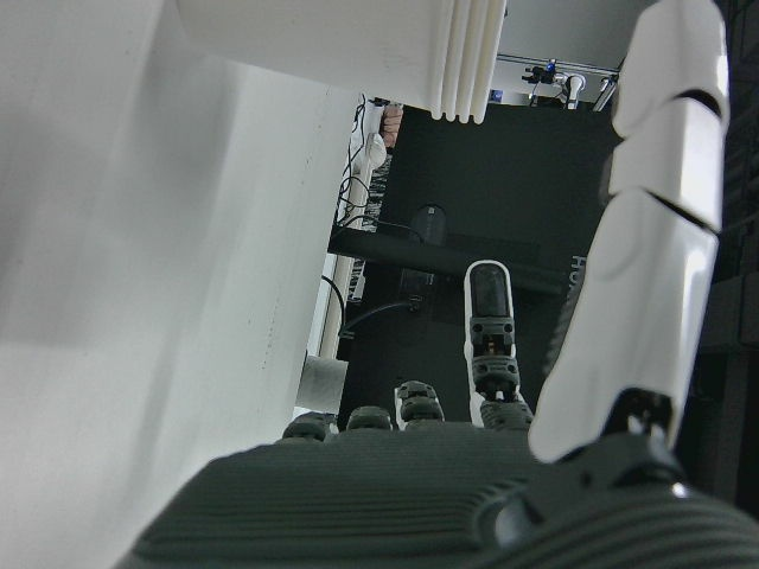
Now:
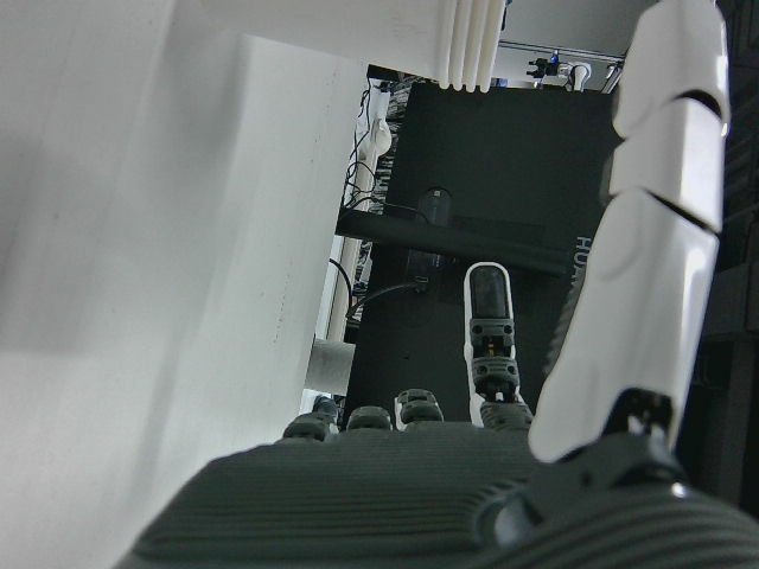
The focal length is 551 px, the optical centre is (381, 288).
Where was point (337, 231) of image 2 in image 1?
[330, 249]
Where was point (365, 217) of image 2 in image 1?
[358, 235]
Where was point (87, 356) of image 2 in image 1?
[57, 402]
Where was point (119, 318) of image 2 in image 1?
[93, 359]
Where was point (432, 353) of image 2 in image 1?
[425, 373]
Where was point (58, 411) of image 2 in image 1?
[25, 464]
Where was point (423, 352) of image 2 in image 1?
[417, 372]
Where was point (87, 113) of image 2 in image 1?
[58, 149]
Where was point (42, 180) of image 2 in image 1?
[6, 223]
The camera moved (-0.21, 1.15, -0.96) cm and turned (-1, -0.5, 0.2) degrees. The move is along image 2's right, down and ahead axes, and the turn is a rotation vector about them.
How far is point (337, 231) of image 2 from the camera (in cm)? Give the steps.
In image 1: (330, 249)
Lens distortion: small
Without the rotation = (330, 249) rotated by (1, 0.5, -0.2) degrees = (335, 240)
Parallax in y = 240 - 231 = 9 px, too small to triangulate
Depth ≈ 65.2 cm
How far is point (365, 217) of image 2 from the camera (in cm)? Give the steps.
In image 1: (358, 235)
Lens distortion: small
Without the rotation = (358, 235) rotated by (1, 0.5, -0.2) degrees = (363, 225)
Parallax in y = 225 - 217 = 8 px, too small to triangulate
Depth ≈ 65.2 cm
